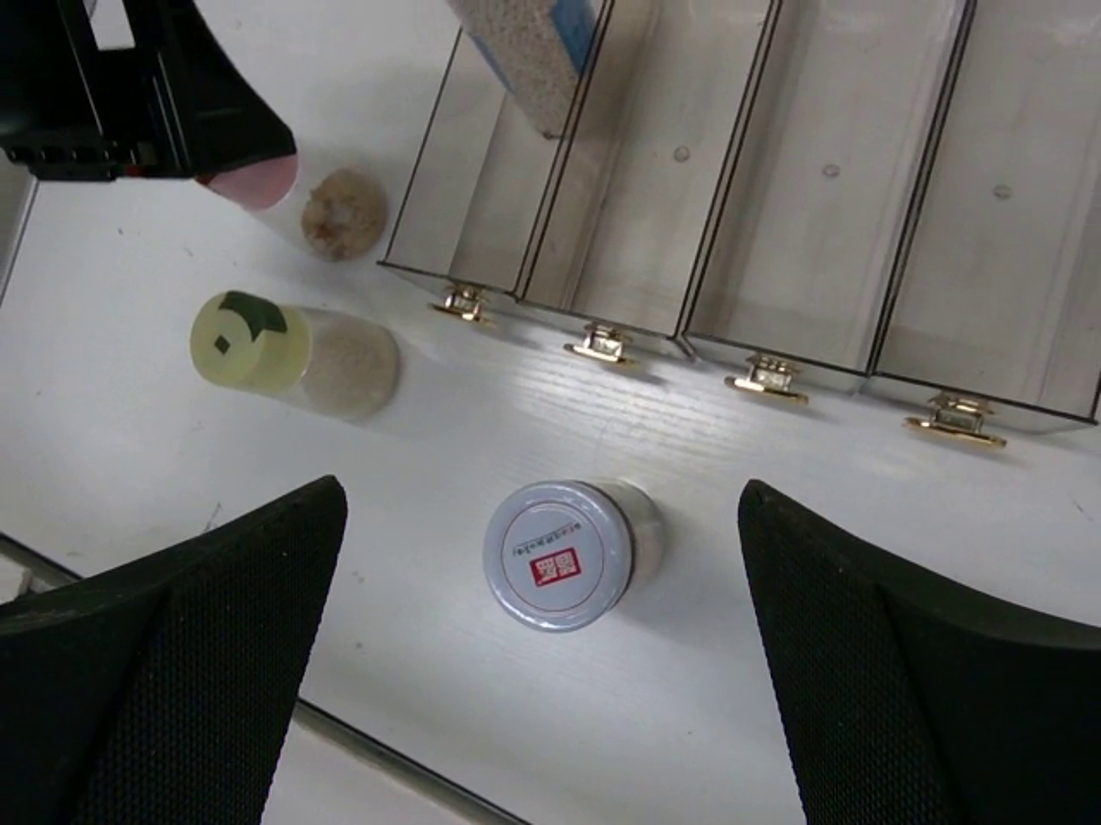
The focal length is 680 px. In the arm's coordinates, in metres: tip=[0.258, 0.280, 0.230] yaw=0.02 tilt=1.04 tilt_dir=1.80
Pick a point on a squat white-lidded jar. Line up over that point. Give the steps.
Squat white-lidded jar: at (558, 554)
Going straight down, the gripper lands at: (699, 496)
Offset right in the picture ≈ -0.041 m
Offset up in the picture ≈ -0.023 m
Picture right, in the arm's axes = (cos(yaw), sin(yaw)) = (cos(0.02), sin(0.02)) = (1.000, 0.020)
Picture up, in the arm's axes = (-sin(yaw), cos(yaw)) = (-0.020, 1.000)
Move = offset right × picture right + offset up × picture up = -0.041 × (1.000, 0.020) + (-0.023) × (-0.020, 1.000) = (-0.041, -0.024) m
New position = tip + move = (0.258, 0.280) + (-0.041, -0.024) = (0.217, 0.256) m
Distance to move = √((-0.041)² + (-0.024)²) = 0.048 m
Lined up to begin with (within 0.02 m)? 0.048 ≥ 0.02, so no
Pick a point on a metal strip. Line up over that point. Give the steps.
Metal strip: at (379, 757)
Going straight down, the gripper lands at: (699, 496)
Offset right in the picture ≈ -0.189 m
Offset up in the picture ≈ -0.152 m
Picture right, in the arm's axes = (cos(yaw), sin(yaw)) = (cos(0.02), sin(0.02)) = (1.000, 0.020)
Picture up, in the arm's axes = (-sin(yaw), cos(yaw)) = (-0.020, 1.000)
Move = offset right × picture right + offset up × picture up = -0.189 × (1.000, 0.020) + (-0.152) × (-0.020, 1.000) = (-0.186, -0.156) m
New position = tip + move = (0.258, 0.280) + (-0.186, -0.156) = (0.072, 0.124) m
Distance to move = √((-0.186)² + (-0.156)²) = 0.243 m
Lined up to begin with (within 0.02 m)? 0.243 ≥ 0.02, so no
